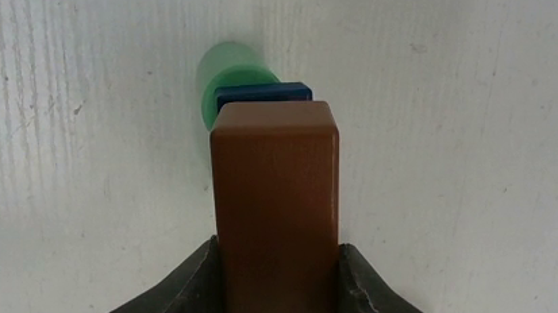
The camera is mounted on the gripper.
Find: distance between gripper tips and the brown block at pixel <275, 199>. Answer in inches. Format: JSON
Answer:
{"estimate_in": 1.2}
